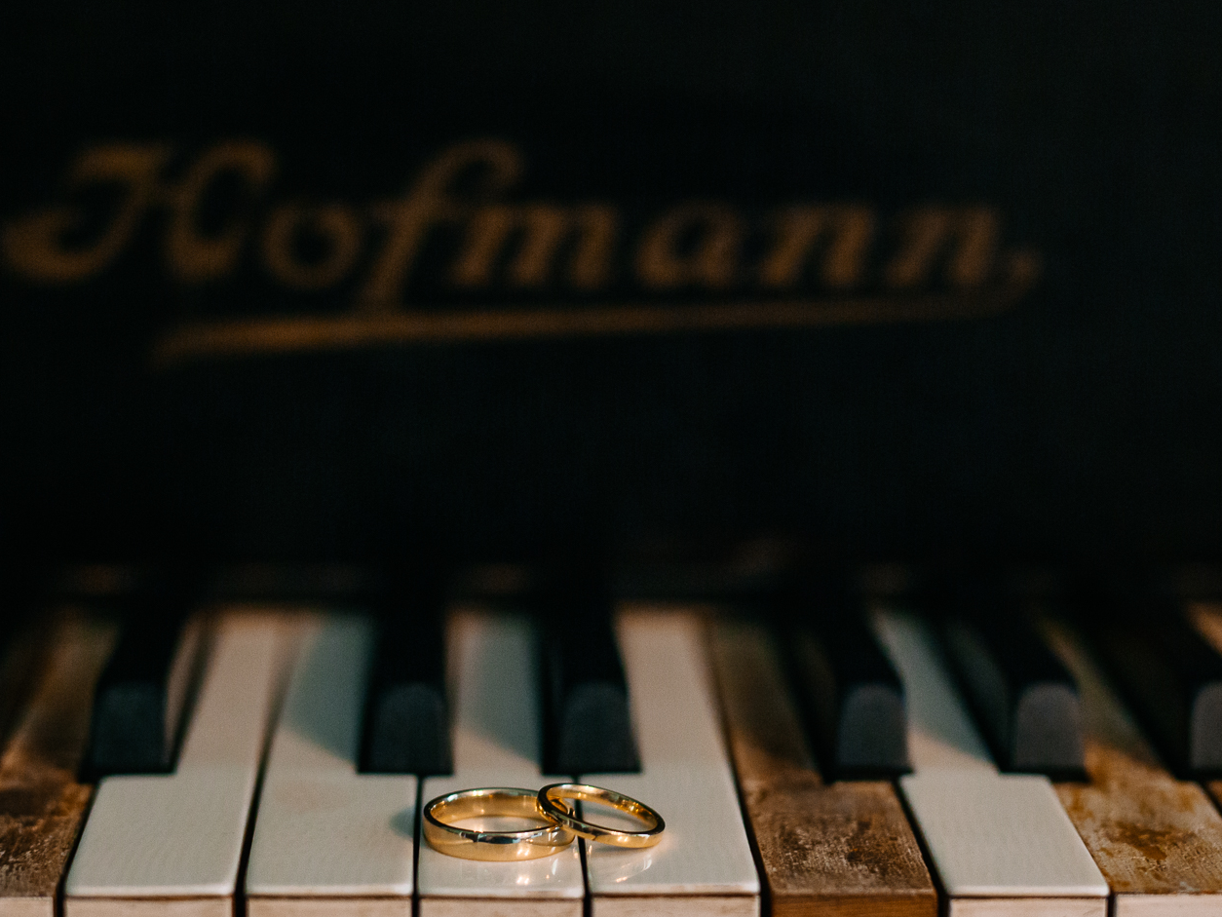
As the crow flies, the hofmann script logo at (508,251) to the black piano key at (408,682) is 8.3 cm.
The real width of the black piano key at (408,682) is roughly 1.3 cm.
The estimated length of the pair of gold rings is 3.5 cm.
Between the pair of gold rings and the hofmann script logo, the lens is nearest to the pair of gold rings.
